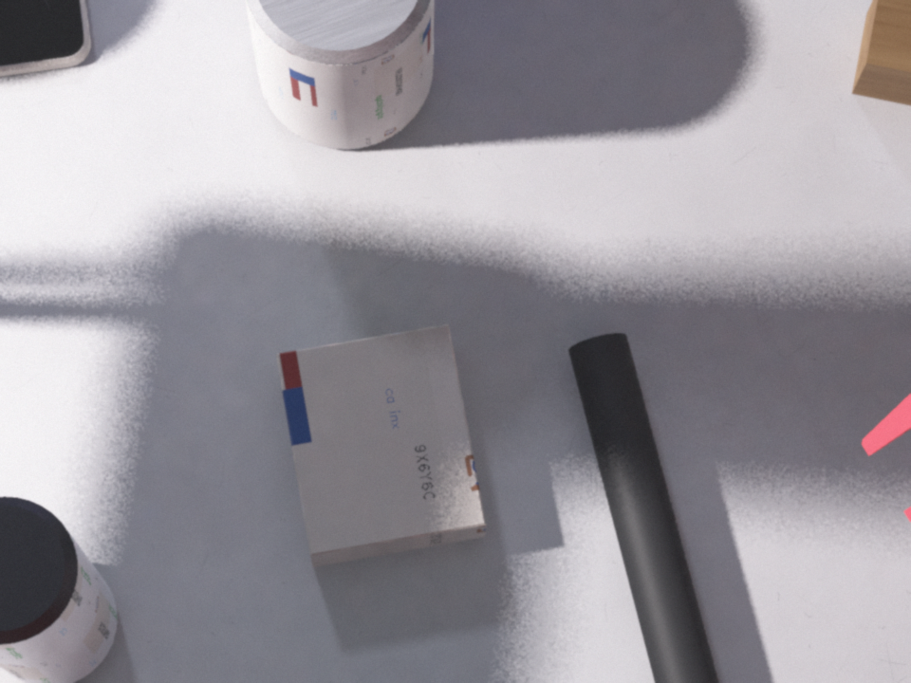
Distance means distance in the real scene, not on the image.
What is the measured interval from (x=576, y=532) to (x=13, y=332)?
247 millimetres

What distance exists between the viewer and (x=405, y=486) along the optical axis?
103.9 cm

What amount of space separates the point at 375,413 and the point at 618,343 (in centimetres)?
10.3

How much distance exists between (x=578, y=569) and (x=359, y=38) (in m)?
0.23

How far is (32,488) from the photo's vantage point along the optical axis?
106.6cm

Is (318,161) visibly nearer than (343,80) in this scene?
No

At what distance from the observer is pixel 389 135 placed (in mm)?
1097

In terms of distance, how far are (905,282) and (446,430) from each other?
0.21 metres

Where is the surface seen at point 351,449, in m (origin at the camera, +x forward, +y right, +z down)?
(1.043, -0.041, 0.043)

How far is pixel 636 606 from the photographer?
1042 mm

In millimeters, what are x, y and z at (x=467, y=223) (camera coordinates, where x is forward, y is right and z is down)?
(1097, 5, -50)

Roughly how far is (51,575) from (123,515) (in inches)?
5.60

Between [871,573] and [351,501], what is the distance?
0.21 m

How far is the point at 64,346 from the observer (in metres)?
1.08

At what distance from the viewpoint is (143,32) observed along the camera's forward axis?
3.662 feet

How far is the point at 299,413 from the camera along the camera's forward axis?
3.433 feet

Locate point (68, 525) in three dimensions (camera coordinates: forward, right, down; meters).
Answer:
(1.063, -0.157, 0.075)

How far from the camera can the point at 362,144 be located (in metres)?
1.10

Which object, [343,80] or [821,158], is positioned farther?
[821,158]

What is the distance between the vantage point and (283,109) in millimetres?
1080
